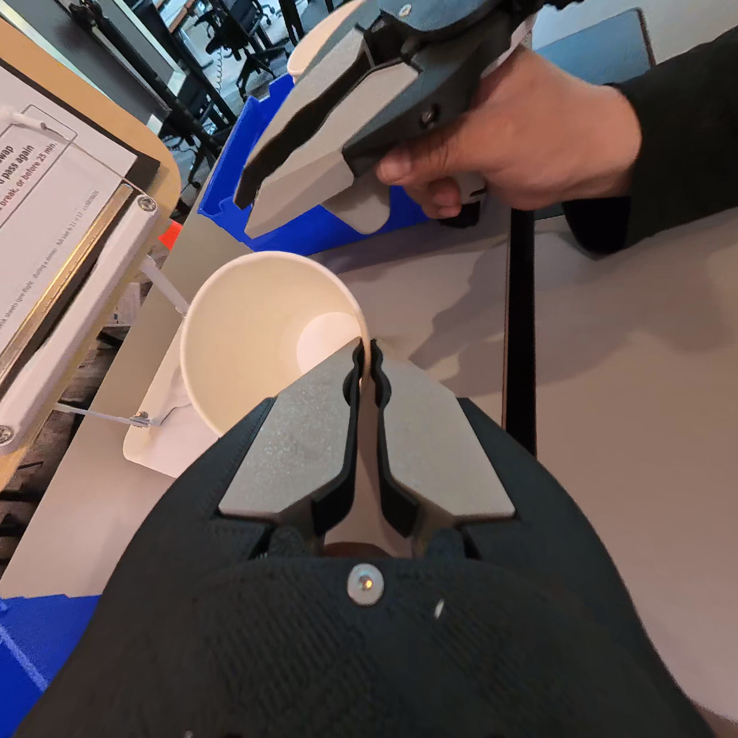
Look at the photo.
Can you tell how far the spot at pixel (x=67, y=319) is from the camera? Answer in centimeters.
Looks like 21.3 cm.
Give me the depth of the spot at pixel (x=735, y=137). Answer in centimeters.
15.7 cm.
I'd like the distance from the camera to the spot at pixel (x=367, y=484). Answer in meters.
The depth is 0.235 m.
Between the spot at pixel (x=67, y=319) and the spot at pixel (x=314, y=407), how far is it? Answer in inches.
I'd say 9.1 in.
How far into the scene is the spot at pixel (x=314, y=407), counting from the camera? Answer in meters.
It's roughly 0.091 m from the lens.
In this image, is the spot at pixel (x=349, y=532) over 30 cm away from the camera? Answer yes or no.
no
